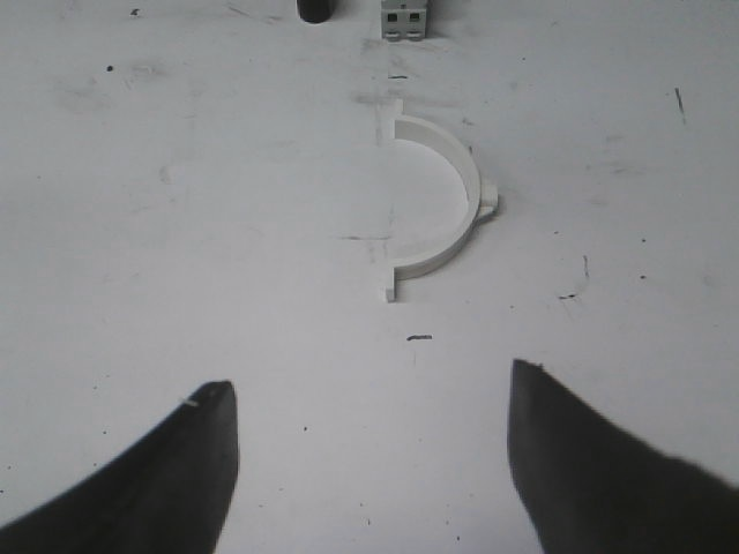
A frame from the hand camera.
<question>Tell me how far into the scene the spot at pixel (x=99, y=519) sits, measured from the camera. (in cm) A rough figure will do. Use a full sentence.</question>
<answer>Seen from the camera, the spot at pixel (x=99, y=519) lies at a depth of 7cm.</answer>
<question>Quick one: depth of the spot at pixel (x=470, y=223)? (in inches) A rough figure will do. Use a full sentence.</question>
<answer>The spot at pixel (x=470, y=223) lies at roughly 15in from the camera.</answer>
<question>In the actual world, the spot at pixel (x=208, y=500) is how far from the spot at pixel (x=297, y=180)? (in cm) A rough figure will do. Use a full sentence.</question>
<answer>The Euclidean distance from the spot at pixel (x=208, y=500) to the spot at pixel (x=297, y=180) measures 33cm.</answer>
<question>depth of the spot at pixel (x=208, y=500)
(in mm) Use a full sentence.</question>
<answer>The spot at pixel (x=208, y=500) lies at roughly 98mm from the camera.</answer>
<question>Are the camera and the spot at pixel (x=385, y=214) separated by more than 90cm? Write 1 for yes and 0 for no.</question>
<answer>0</answer>
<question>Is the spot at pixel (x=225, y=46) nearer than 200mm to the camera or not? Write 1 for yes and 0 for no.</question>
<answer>0</answer>
